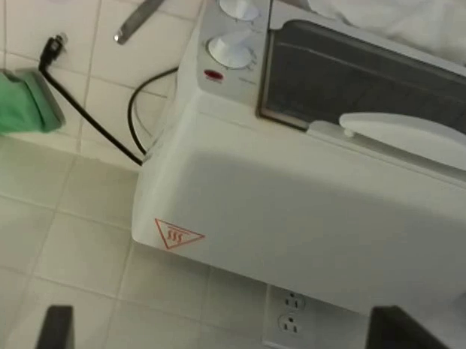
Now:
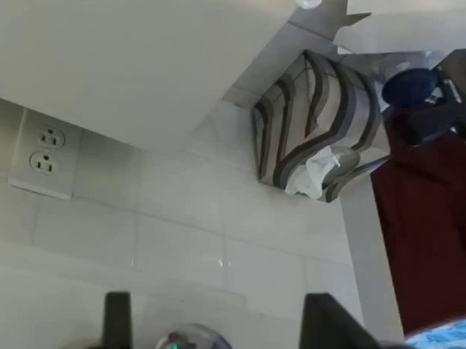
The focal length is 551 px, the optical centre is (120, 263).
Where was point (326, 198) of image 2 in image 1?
out of view
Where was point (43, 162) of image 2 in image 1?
[289, 324]
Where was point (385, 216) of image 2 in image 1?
out of view
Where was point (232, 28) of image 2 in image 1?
out of view
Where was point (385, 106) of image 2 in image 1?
out of view
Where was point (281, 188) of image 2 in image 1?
out of view
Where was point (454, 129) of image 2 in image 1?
out of view
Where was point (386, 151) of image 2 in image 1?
out of view
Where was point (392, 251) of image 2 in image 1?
out of view
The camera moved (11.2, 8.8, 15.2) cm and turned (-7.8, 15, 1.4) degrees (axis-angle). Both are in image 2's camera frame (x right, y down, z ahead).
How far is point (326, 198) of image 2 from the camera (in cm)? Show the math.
Match in image 1: out of view, so can't triangulate
Depth ≈ 74.5 cm
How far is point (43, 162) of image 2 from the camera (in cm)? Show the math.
Match in image 1: (289, 324)
Lens distortion: small
With the camera's turn undone = (289, 324) rotated by (7.8, -15, -1.4) degrees = (140, 245)
Shift in x = 140 - 43 = 97 px
Pixels from centre = 140 - 120 = 20 px
Depth = (focal length * move right - pixels from centre * move ahead) / shift = (551 * 11.2 - 20 * 15.2) / 97 = (6171.2 - 304) / 97 = 5867.2 / 97 = 60.5 cm
